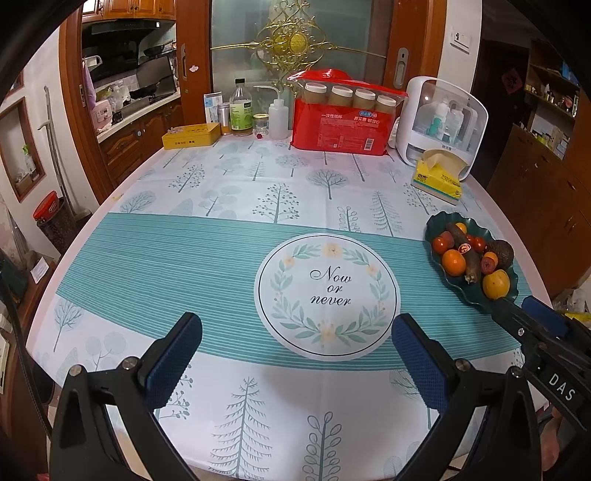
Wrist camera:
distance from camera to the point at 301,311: 27.4 centimeters
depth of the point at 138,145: 120.6 centimeters
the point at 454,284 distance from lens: 27.8 centimeters
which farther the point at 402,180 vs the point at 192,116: the point at 192,116
